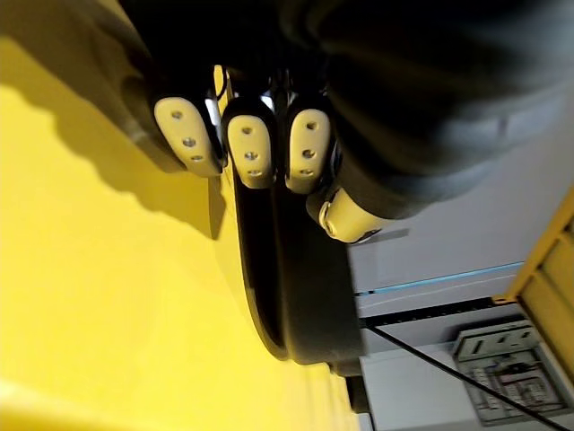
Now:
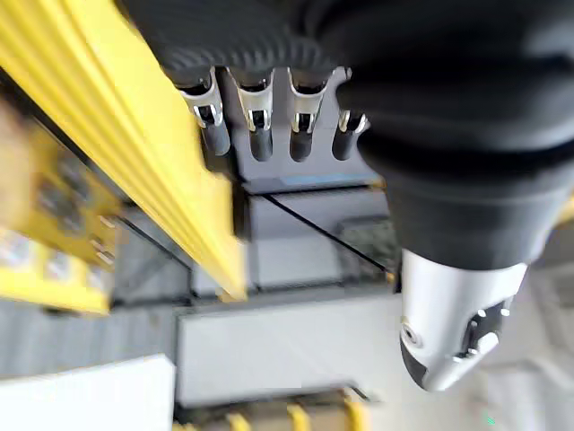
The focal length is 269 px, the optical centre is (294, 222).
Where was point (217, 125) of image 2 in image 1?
moved
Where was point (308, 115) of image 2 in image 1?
moved
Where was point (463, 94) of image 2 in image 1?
on the gripper
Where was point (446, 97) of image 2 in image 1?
on the gripper
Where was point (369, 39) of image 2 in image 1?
on the gripper
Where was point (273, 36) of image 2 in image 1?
on the gripper
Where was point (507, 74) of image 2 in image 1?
on the gripper
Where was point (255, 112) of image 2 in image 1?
moved
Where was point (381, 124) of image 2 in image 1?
on the gripper
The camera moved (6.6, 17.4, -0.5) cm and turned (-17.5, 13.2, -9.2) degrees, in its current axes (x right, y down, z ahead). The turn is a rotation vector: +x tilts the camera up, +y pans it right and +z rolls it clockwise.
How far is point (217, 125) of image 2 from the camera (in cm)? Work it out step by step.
Match in image 1: it moved, so can't triangulate
Depth by eye ~ 13.9 cm
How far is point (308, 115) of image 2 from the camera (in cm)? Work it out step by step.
Match in image 1: it moved, so can't triangulate
Depth by eye ~ 14.7 cm
